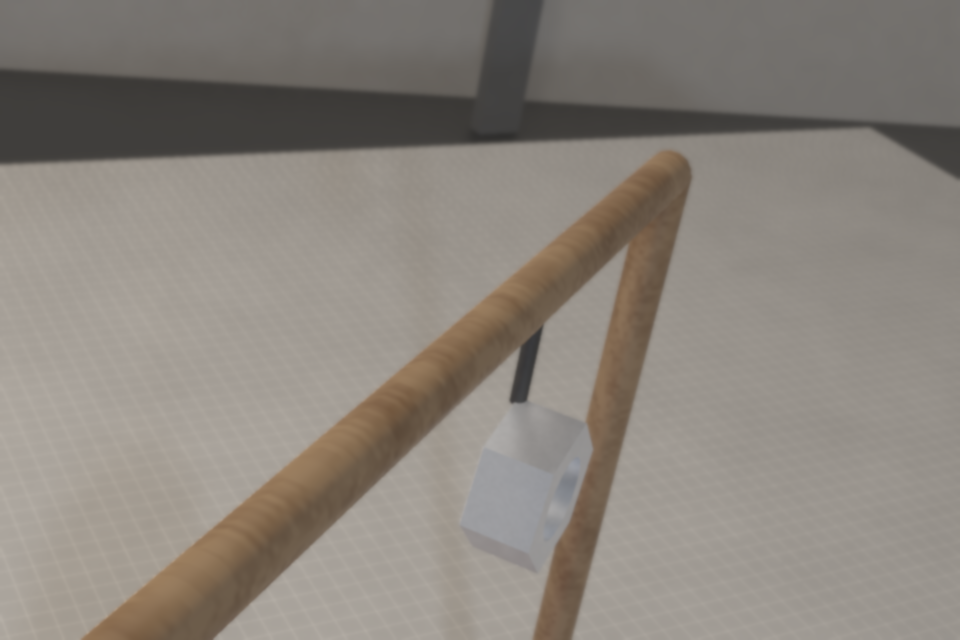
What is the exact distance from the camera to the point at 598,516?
35.3 cm

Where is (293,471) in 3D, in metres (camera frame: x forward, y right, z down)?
(0.188, -0.024, 0.019)

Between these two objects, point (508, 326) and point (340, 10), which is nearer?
point (508, 326)

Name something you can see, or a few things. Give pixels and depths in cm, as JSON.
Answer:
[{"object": "nut", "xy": [526, 484], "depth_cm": 25.5}]

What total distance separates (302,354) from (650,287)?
0.363m

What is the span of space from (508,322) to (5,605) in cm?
31.7

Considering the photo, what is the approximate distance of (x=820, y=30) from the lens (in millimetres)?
3389

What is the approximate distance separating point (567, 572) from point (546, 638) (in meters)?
0.021

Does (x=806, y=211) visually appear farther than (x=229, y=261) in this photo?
Yes

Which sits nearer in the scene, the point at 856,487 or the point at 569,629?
the point at 569,629

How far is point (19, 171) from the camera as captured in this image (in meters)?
0.781

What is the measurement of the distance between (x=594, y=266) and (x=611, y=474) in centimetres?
9.4

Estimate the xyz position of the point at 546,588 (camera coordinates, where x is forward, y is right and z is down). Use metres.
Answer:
(0.366, 0.016, 0.066)

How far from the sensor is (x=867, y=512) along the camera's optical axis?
24.88 inches

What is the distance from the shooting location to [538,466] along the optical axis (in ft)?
0.835

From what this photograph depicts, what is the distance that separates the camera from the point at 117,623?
158 mm

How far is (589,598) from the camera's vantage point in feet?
1.797

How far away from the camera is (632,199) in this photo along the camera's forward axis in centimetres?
28.7
